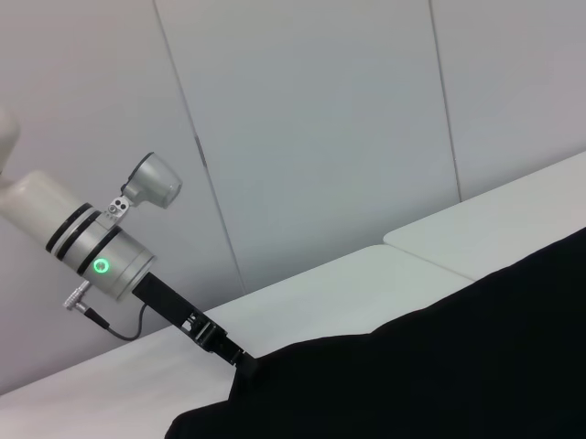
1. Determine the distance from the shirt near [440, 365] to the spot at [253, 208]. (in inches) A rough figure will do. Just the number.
16
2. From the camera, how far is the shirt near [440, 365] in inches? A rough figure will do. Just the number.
20
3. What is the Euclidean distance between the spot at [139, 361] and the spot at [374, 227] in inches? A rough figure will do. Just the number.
17
